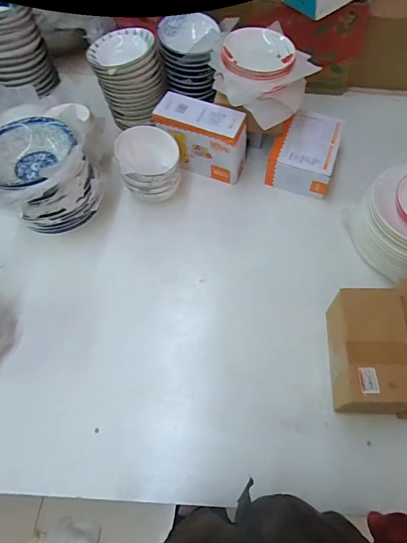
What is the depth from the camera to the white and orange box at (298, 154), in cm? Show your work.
Edge pixels: (314, 113), (293, 193)
Real span across the view ≈ 23.7 cm
Span in the image = √((314 − 293)² + (193 − 113)²) = 83 px
Focal length ≈ 350 px
Distance = focal length × real span ÷ span in the image = 350 × 23.7 ÷ 83 = 99.9 cm
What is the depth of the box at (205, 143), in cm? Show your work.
Edge pixels: (152, 119), (247, 146)
Real span across the view ≈ 27.0 cm
Span in the image = √((247 − 152)² + (146 − 119)²) = 99 px
Distance = focal length × real span ÷ span in the image = 350 × 27.0 ÷ 99 = 95.5 cm
